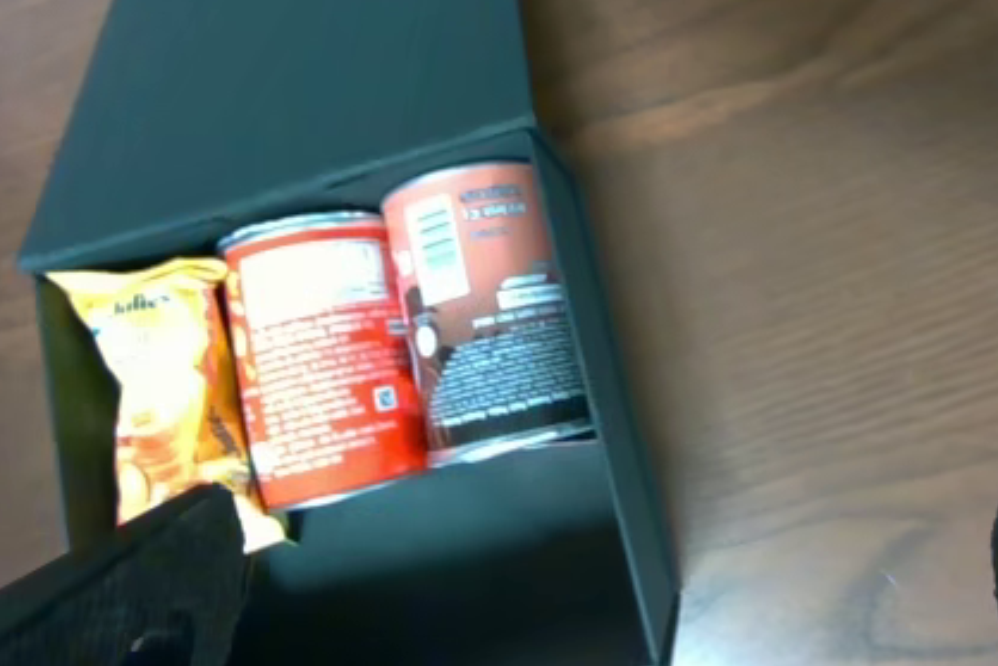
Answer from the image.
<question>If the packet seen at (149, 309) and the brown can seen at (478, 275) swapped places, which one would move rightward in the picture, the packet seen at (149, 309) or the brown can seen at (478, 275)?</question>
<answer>The packet</answer>
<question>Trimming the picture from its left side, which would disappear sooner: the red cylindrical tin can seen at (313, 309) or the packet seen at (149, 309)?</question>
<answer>The packet</answer>
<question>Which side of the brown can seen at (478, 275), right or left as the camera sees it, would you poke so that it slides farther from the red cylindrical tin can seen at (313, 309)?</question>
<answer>Left</answer>
